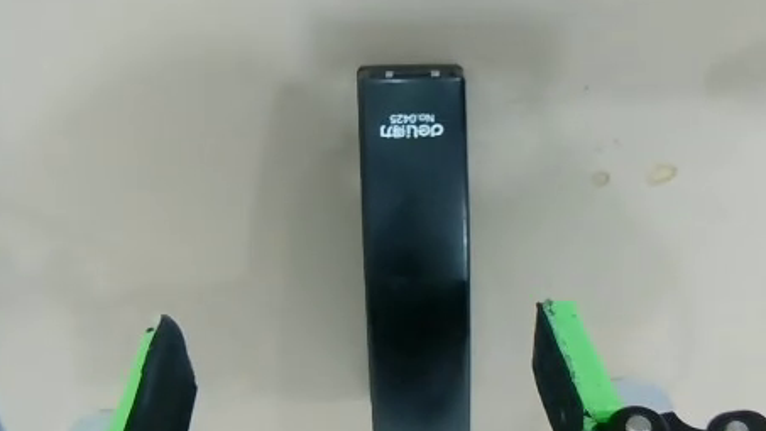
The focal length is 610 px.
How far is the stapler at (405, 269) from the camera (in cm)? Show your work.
Physical size ≈ 2.8 cm
Edges: (364, 271), (469, 267)
Apparent size = √((469 - 364)² + (271 - 267)²) = 105 px
Distance = focal length · physical size / apparent size = 610 · 2.8 / 105 = 16.3 cm
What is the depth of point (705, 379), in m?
0.22
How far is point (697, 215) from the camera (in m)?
0.20
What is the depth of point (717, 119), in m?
0.20
